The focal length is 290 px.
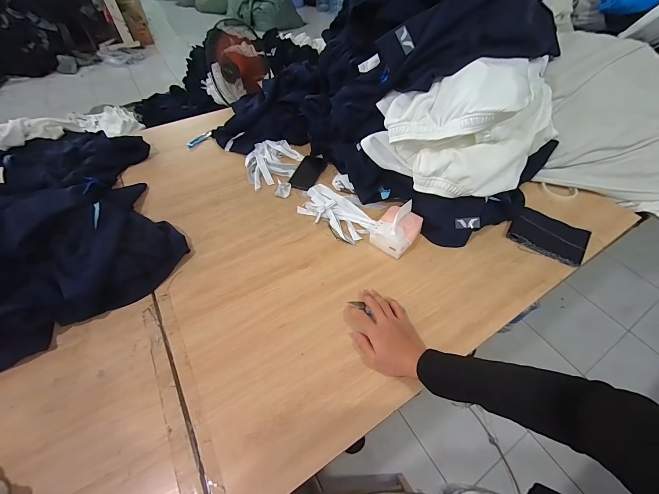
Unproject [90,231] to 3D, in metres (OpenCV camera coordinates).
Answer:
(-0.538, -0.034, 0.645)

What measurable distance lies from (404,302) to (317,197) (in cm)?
39.7

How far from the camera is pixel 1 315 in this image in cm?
51.6

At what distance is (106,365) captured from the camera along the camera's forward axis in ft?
1.832

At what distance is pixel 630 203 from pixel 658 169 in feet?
0.363

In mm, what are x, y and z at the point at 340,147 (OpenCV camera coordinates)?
(31, -294, 843)

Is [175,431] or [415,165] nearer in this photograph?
[175,431]

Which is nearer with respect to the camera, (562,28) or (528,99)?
(528,99)

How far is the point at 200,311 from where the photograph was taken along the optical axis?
62.1 cm

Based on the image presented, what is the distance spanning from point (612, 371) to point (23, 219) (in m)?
2.262

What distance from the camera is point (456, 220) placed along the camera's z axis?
0.735 meters

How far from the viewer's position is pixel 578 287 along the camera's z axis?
1.574 m

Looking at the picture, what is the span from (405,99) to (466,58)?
148mm

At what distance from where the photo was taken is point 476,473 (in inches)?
44.62

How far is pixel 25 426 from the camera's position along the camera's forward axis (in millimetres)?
476

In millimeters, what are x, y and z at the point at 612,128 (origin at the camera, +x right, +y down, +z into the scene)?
(845, -354, 858)

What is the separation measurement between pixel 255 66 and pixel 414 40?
1.436 m

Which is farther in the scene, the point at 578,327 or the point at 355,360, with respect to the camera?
the point at 578,327

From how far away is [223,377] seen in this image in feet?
1.771

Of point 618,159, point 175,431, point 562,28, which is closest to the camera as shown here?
point 175,431

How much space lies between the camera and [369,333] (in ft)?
1.855

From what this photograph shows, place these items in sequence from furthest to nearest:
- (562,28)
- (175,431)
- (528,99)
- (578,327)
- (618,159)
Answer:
(578,327) → (562,28) → (618,159) → (528,99) → (175,431)

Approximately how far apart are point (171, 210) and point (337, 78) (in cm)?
63.5
